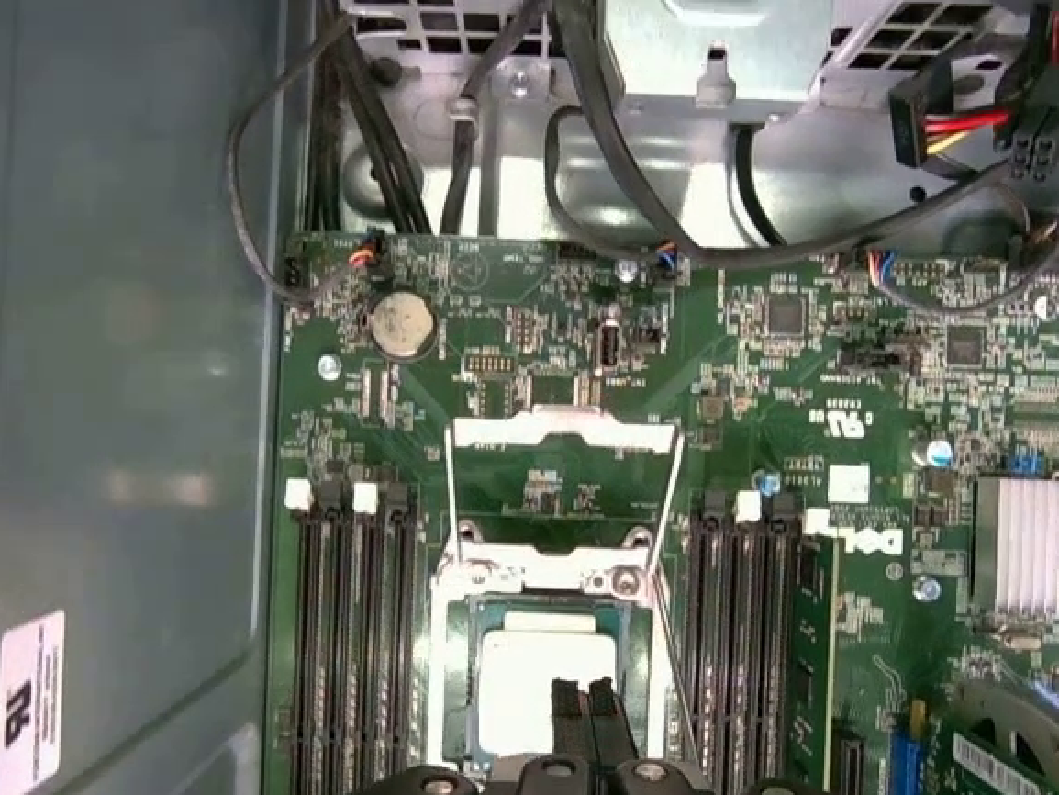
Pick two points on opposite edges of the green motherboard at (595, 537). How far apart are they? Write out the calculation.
Actual size ≈ 22.7 cm
Opposite edges: (274, 528), (971, 549)
Size in the image = √((971 - 274)² + (549 - 528)²) = 697 px
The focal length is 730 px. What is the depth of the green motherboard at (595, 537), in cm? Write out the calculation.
Depth = focal length × actual size / size in the image = 730 × 22.7 / 697 = 23.8 cm
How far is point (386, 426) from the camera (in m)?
0.237
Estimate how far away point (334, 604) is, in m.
0.234
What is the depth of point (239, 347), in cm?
21.1
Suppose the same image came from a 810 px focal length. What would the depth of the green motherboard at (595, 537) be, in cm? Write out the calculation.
Depth = focal length × actual size / size in the image = 810 × 22.7 / 697 = 26.4 cm
